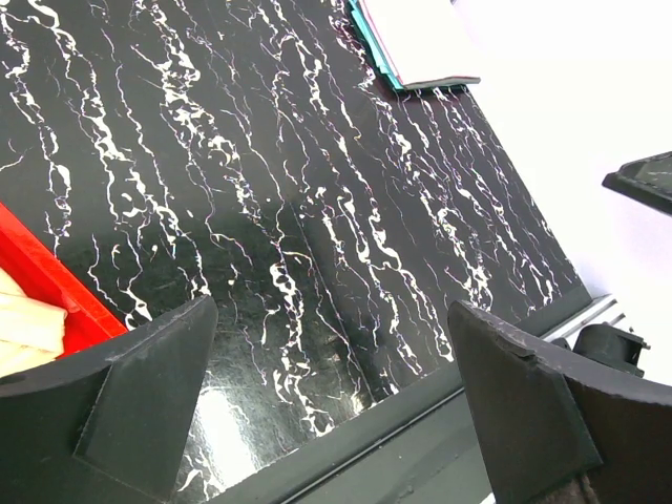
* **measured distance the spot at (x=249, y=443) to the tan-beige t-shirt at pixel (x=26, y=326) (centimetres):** 22.8
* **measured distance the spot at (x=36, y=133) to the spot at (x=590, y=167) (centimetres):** 87.6
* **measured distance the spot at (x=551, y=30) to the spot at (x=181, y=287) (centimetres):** 81.0
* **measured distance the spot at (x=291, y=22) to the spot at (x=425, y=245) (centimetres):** 44.2
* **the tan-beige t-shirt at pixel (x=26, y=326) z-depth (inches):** 13.4
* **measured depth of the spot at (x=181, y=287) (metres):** 0.442
